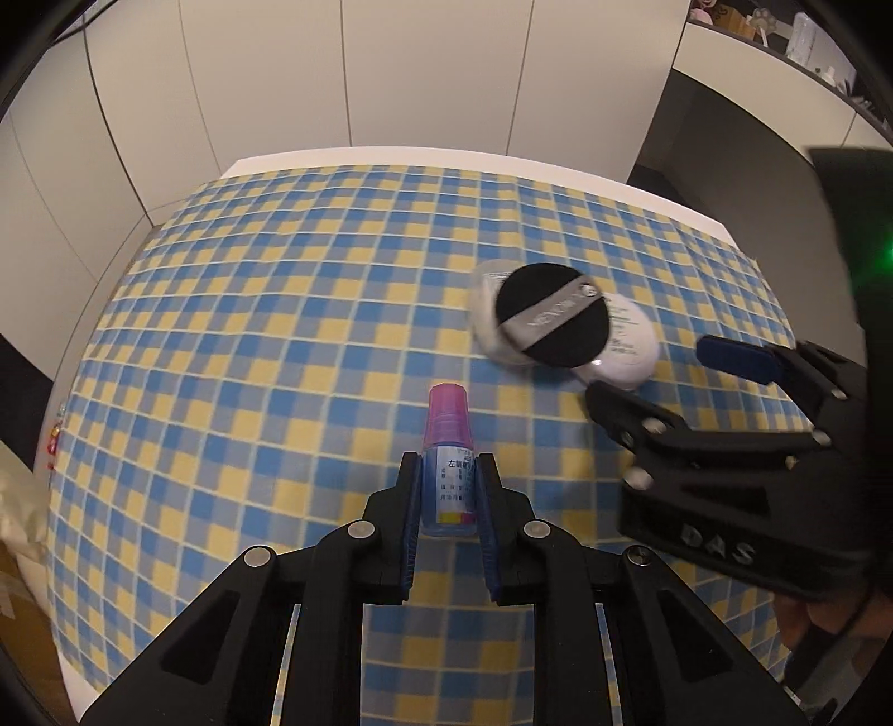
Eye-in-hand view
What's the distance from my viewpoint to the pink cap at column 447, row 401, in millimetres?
The pink cap at column 447, row 401 sits 132 mm from the camera.
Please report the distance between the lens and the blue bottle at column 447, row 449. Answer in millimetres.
Measured from the camera, the blue bottle at column 447, row 449 is 115 mm away.
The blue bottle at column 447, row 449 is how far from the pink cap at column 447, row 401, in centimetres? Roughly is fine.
The Euclidean distance from the pink cap at column 447, row 401 to the blue bottle at column 447, row 449 measures 2 cm.
